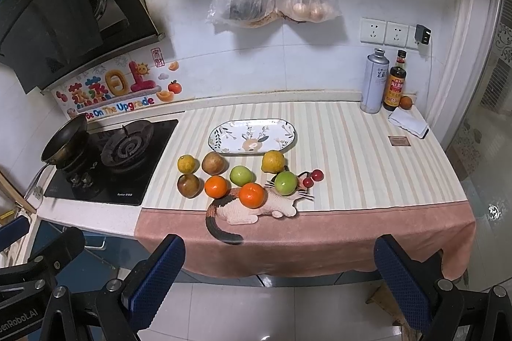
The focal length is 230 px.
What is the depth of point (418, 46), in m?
0.63
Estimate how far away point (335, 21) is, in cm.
60.7
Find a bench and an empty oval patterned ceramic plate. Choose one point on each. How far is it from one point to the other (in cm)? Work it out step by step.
Bench: at (355, 149), depth ≈ 67.4 cm
Empty oval patterned ceramic plate: at (252, 136), depth ≈ 73.0 cm
Gap in the image plane ≈ 32.3 cm
Depth gap = 73.0 − 67.4 = 5.6 cm
Total distance = √(gap in the image plane² + depth gap²) = √(32.3² + 5.6²) = 32.8 cm
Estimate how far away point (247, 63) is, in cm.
74.0
